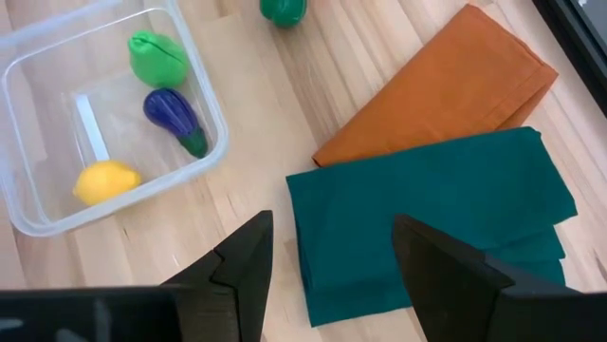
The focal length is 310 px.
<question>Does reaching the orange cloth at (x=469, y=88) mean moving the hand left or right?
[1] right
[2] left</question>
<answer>1</answer>
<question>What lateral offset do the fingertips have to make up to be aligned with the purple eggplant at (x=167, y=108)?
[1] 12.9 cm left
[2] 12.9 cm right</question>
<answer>1</answer>
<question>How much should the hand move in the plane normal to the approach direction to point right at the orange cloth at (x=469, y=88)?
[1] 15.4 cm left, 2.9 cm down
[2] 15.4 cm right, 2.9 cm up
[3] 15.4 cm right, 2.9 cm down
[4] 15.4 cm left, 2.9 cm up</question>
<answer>2</answer>
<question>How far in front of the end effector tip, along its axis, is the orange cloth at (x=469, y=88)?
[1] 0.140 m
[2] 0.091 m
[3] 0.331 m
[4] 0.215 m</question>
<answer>4</answer>
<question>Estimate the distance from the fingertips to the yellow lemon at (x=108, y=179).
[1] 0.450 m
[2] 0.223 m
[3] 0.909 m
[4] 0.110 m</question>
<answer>2</answer>
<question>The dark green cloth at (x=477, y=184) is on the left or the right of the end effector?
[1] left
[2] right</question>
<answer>2</answer>
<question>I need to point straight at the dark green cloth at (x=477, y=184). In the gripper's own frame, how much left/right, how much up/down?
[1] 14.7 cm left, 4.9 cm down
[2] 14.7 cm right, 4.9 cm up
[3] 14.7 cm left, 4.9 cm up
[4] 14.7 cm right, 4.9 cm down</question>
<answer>4</answer>
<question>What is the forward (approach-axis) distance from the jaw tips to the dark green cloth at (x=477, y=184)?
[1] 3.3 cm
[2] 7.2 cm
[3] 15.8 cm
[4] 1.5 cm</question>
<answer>3</answer>
